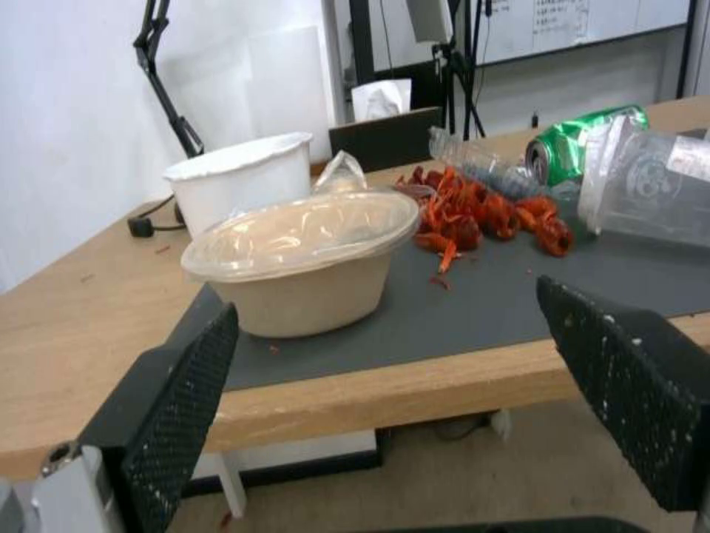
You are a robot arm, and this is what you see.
Comparing the beige dish located at x=303, y=259 and the crushed green can located at x=573, y=140, the smaller distance from the camera belongs to the beige dish.
Along the optical axis, the surface at x=646, y=66 is offset behind the white bowl located at x=241, y=180 by 2163 mm.
The estimated depth of the surface at x=395, y=471 from the camera is 1153 mm.
The surface at x=266, y=475 is at a depth of 1182 mm.
Comparing the surface at x=659, y=454 and the surface at x=225, y=190, the smaller distance from the camera belongs to the surface at x=659, y=454.
The 3D distance between the crushed green can located at x=573, y=140 and the beige dish located at x=303, y=259 comes to 401 mm.
